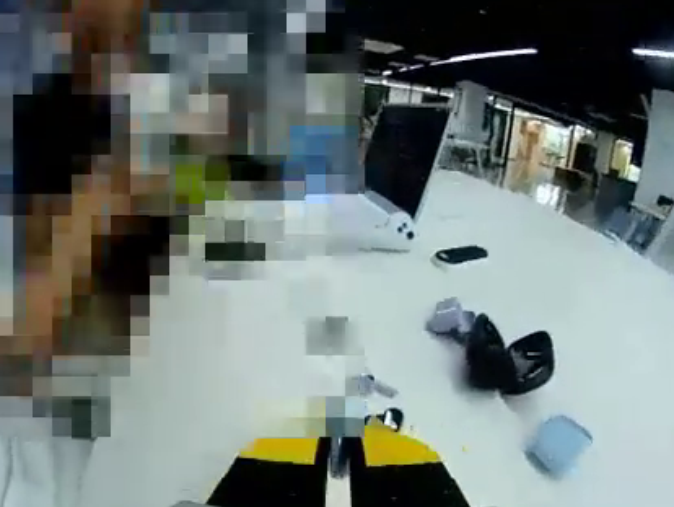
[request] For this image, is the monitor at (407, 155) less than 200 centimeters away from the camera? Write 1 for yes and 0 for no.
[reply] 1
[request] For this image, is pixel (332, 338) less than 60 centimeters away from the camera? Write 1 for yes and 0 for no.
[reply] 1
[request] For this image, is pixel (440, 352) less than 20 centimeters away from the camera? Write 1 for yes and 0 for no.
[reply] 0
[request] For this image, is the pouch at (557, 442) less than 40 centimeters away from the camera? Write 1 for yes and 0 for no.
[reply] 1
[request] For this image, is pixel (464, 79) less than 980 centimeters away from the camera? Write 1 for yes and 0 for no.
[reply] 1
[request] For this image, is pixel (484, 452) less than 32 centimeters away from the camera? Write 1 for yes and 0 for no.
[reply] 1
